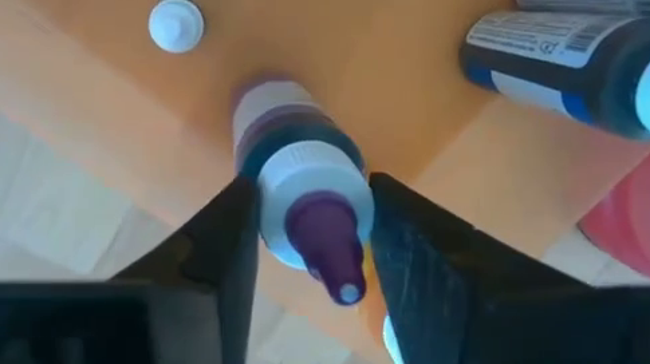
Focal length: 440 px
**Between the dark food coloring bottle at 601,67 and the purple cap at 320,216, which is at greater depth?**
dark food coloring bottle

**I'm about to grab the purple cap at 320,216. How wide is it, in centimeters? Digits only.**
1

